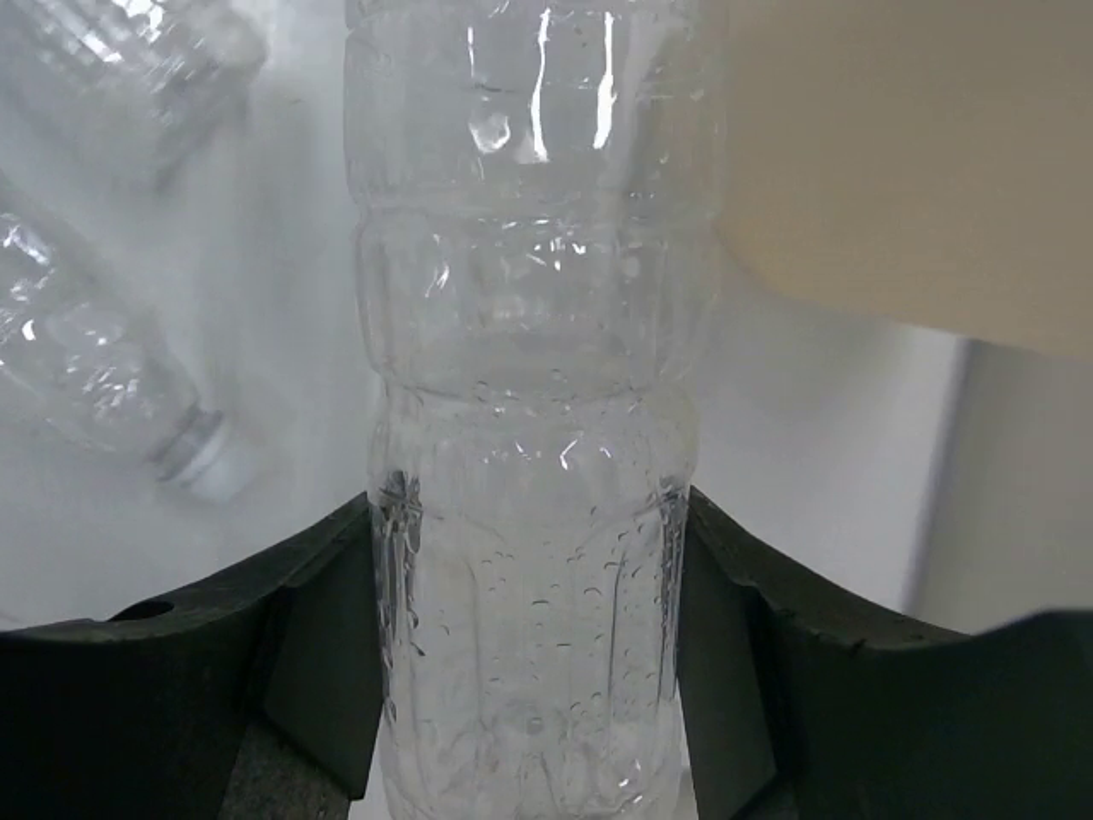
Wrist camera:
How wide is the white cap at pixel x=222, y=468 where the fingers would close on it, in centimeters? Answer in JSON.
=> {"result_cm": 3}
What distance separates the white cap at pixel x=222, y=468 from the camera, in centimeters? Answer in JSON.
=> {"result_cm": 25}
